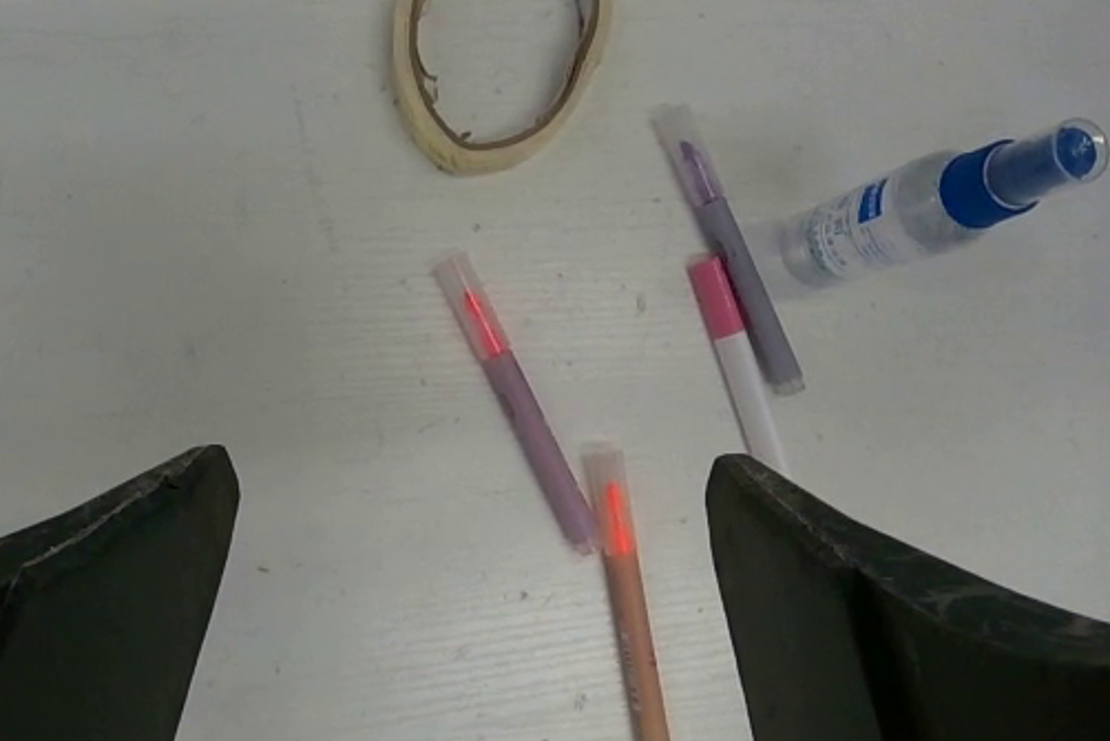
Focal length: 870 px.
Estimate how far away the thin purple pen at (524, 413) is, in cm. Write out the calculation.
Actual size ≈ 12.0 cm
Edges: (447, 259), (592, 550)
Size in pixels = √((592 - 447)² + (550 - 259)²) = 325 px
Depth = focal length × actual size / size in pixels = 870 × 12.0 / 325 = 32.1 cm
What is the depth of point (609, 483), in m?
0.325
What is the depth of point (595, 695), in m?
0.324
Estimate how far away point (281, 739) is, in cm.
30.6
